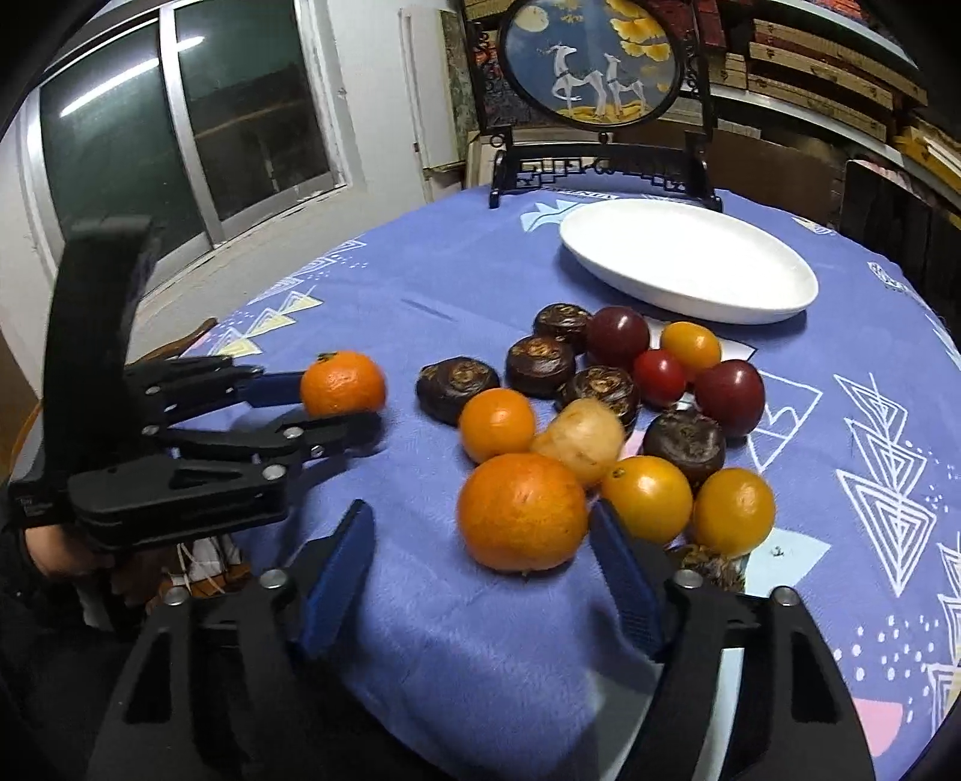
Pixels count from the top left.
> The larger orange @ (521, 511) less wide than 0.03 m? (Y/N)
N
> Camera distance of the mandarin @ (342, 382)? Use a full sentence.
The mandarin @ (342, 382) appears at a camera distance of 16.4 cm.
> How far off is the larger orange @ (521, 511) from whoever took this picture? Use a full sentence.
Measured from the camera, the larger orange @ (521, 511) is 10.8 cm away.
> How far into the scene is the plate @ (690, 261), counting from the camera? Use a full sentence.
The camera sees the plate @ (690, 261) at a depth of 30.4 cm.
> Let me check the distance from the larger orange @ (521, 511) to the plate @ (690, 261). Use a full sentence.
The distance separating the larger orange @ (521, 511) and the plate @ (690, 261) is roughly 32.8 cm.
